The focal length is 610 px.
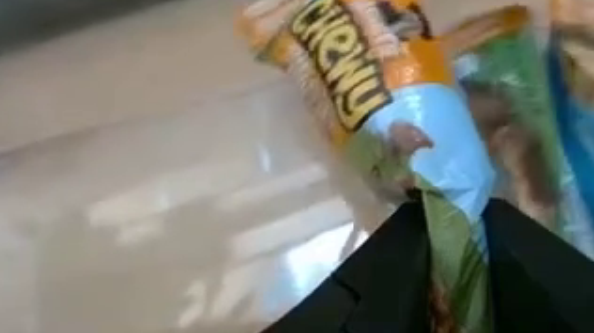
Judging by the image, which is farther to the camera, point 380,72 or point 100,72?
point 100,72

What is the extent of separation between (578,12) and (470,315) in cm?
9.2

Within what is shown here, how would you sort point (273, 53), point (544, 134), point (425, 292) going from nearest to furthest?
point (425, 292) → point (273, 53) → point (544, 134)

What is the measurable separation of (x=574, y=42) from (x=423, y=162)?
0.07 metres

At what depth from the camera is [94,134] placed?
188mm

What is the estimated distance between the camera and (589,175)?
135 mm

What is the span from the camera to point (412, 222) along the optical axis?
3.61 inches

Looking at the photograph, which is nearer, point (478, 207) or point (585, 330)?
point (585, 330)

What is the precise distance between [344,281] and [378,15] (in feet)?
0.15

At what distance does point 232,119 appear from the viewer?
0.599 ft

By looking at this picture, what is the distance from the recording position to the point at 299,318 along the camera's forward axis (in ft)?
0.22

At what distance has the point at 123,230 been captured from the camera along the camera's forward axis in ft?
0.59

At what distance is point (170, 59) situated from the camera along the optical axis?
190mm

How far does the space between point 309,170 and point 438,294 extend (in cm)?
9.0

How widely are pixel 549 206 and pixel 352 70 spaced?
6.4 centimetres

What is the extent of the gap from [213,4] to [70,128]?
5.5cm

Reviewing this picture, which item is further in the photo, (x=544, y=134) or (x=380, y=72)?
(x=544, y=134)

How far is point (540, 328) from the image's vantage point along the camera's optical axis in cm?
7.0

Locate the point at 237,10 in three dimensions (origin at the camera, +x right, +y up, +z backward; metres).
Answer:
(-0.017, 0.048, -0.190)

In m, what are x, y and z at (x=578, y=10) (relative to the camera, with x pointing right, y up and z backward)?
(0.070, 0.039, -0.141)

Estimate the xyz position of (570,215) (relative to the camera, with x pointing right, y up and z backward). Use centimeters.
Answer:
(6.2, -1.1, -13.0)

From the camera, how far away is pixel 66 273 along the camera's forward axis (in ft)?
0.59

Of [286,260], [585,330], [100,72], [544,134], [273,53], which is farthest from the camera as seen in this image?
[100,72]
